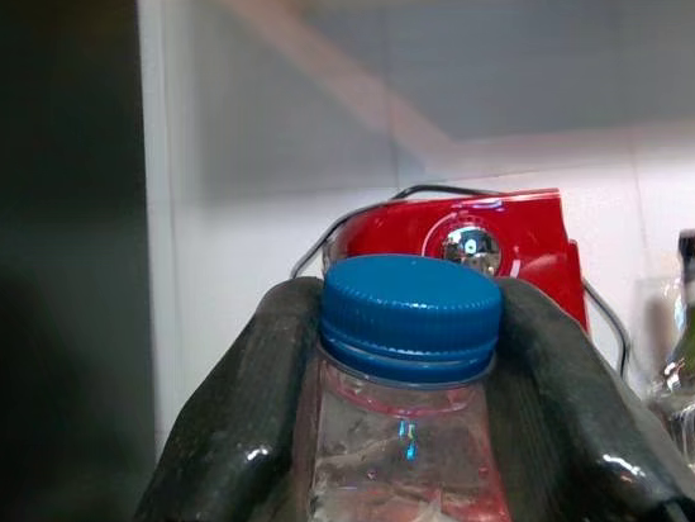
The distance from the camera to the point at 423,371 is 7.5 centimeters.
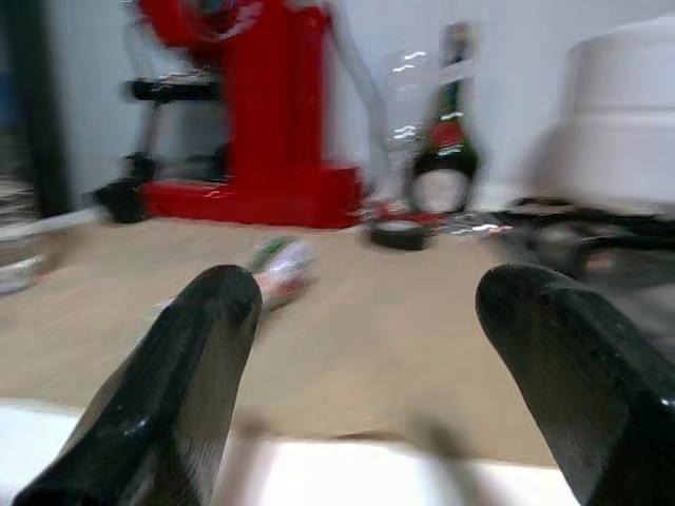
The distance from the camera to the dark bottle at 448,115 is 54.3 centimeters.
